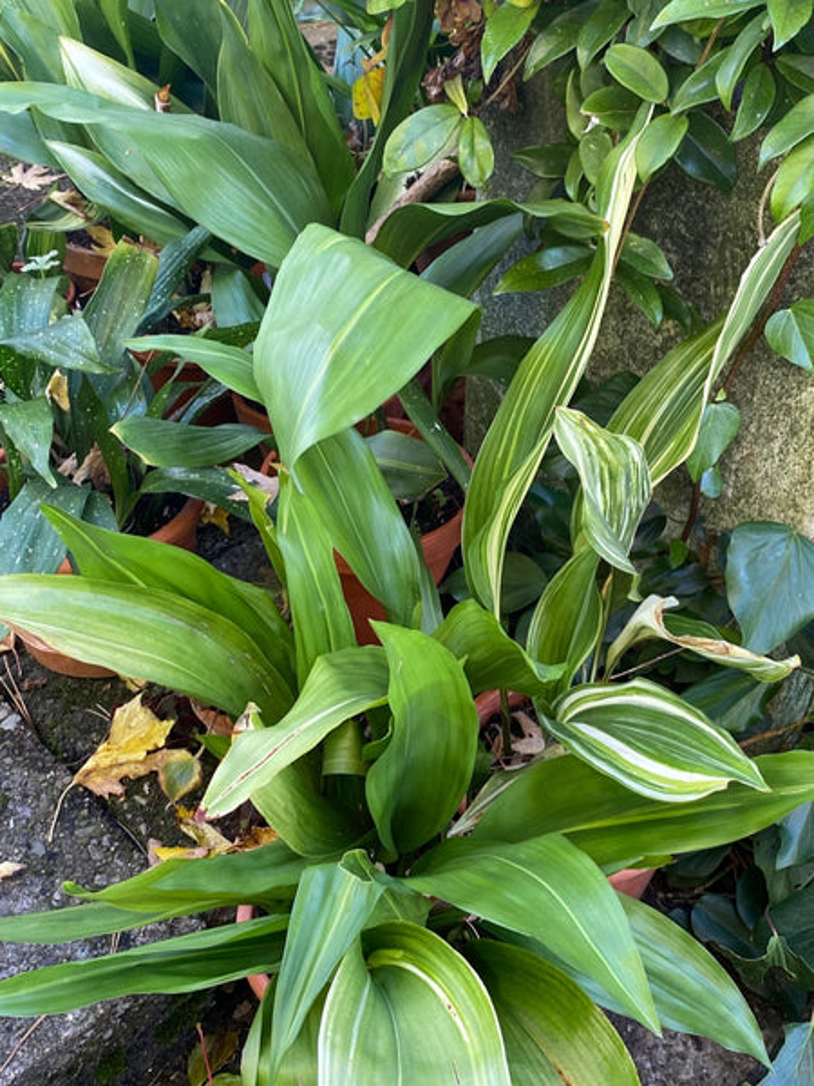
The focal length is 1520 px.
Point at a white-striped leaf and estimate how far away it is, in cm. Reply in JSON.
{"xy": [539, 397], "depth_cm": 109.4}
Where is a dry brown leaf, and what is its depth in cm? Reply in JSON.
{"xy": [125, 750], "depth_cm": 135.8}
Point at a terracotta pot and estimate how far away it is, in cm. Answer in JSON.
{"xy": [431, 552], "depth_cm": 138.0}
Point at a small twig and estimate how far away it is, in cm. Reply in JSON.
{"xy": [418, 192], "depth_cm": 139.0}
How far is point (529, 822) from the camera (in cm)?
106.0
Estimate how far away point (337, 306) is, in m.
0.945
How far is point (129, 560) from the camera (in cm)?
105.4
